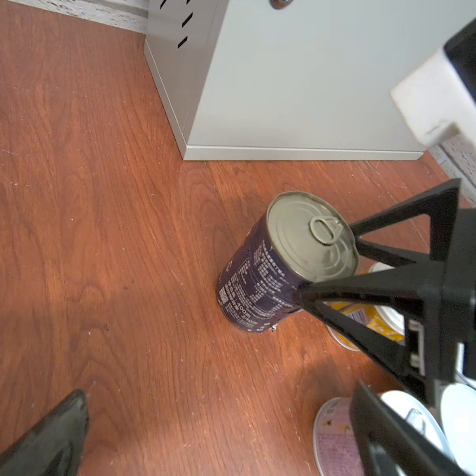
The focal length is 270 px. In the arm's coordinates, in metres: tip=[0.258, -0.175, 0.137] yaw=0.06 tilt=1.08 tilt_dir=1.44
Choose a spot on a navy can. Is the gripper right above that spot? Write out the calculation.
Navy can: at (297, 248)
Where the gripper would land: (160, 421)
Error right in the picture ≈ 0.062 m
Error up in the picture ≈ 0.086 m
Picture right, in the arm's axes = (cos(yaw), sin(yaw)) = (cos(0.06), sin(0.06)) = (0.998, 0.060)
Picture up, in the arm's axes = (-sin(yaw), cos(yaw)) = (-0.060, 0.998)
Move = error right × picture right + error up × picture up = 0.062 × (0.998, 0.060) + 0.086 × (-0.060, 0.998) = (0.057, 0.090) m
New position = tip + move = (0.258, -0.175) + (0.057, 0.090) = (0.315, -0.085) m
Length of the move = √(0.057² + 0.090²) = 0.107 m
Lined up (within 0.02 m)? 0.107 ≥ 0.02, so no
